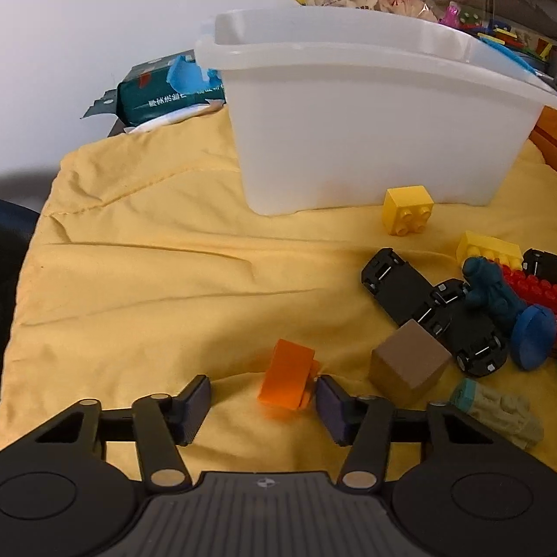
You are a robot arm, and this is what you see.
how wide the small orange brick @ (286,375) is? 21 mm.
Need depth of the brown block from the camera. 138 mm.
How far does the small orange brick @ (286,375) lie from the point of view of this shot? 150 mm.
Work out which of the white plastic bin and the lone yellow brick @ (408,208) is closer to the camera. The white plastic bin.
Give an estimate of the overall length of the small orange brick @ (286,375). 33 mm.
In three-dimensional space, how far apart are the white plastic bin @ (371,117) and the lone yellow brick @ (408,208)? 70 mm.
